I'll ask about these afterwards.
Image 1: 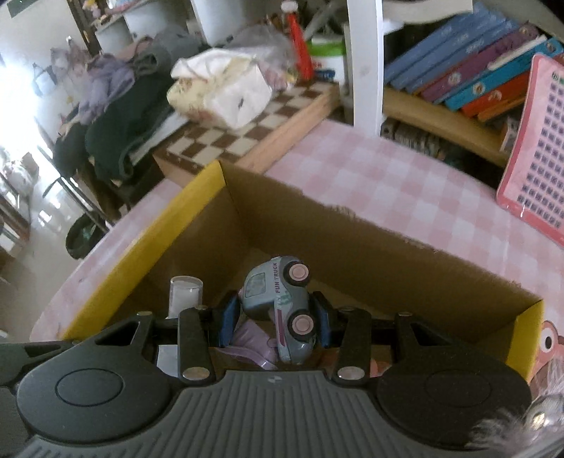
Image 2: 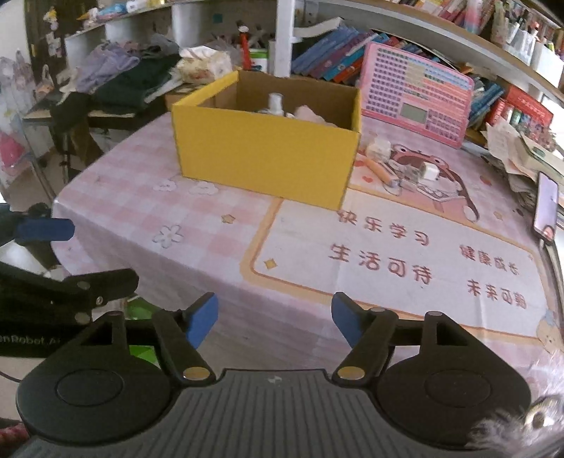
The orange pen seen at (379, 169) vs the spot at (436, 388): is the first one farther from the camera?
Yes.

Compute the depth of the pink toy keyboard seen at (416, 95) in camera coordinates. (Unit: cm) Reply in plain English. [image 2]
Somewhere near 54 centimeters.

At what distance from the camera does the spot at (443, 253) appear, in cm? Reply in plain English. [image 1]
It's roughly 11 centimeters from the lens.

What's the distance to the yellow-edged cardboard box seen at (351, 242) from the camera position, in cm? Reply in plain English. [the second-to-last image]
It's 15 centimeters away.

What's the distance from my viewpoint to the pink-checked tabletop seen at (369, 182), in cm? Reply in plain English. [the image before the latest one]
It's 30 centimeters away.

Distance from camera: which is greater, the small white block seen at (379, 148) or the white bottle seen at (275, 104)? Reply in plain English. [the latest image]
I'd go with the small white block.

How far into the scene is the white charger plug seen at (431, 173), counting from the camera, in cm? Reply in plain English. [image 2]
The depth is 41 centimeters.

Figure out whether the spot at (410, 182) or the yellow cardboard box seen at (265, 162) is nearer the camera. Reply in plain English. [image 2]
The yellow cardboard box seen at (265, 162) is nearer.

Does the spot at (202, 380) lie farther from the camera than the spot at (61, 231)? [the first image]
No.

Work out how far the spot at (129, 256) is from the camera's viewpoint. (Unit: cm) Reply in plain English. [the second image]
About 31 centimeters.

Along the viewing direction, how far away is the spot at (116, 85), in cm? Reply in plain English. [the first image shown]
Around 39 centimeters.

